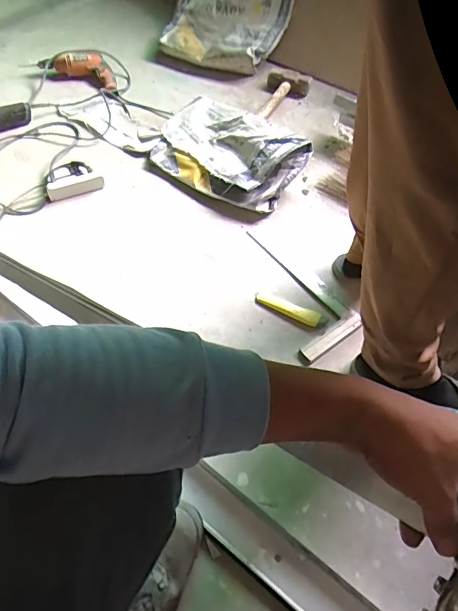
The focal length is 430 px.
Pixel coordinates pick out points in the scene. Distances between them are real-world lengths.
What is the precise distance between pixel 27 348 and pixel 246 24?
167.4cm

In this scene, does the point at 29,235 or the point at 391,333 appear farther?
the point at 29,235

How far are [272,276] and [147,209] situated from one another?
15.20 inches

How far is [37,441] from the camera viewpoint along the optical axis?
237 mm

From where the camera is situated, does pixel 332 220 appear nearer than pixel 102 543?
No

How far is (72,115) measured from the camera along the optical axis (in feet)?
4.344

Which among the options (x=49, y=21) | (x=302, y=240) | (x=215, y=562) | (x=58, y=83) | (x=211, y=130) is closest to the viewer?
(x=215, y=562)

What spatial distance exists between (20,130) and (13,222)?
367 millimetres

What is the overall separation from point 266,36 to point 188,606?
155.4 centimetres

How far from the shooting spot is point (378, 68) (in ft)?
1.393

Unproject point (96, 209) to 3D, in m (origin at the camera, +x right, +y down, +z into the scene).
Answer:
(-0.346, -0.250, 1.093)

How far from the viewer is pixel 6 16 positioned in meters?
1.790

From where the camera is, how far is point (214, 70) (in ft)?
4.611

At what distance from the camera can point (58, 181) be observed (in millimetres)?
1071

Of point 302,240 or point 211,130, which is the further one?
point 211,130

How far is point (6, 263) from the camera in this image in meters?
0.820

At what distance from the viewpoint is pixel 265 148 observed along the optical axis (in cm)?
106.8

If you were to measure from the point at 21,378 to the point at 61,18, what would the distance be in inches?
72.46

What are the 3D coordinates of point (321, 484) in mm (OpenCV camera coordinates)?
(152, 293, 732)

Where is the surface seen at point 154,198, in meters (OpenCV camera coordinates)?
(-0.196, -0.283, 1.106)

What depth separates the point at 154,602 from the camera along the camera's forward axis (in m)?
0.587

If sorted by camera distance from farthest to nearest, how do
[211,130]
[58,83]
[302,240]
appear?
[58,83] → [211,130] → [302,240]

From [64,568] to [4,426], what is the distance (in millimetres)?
157
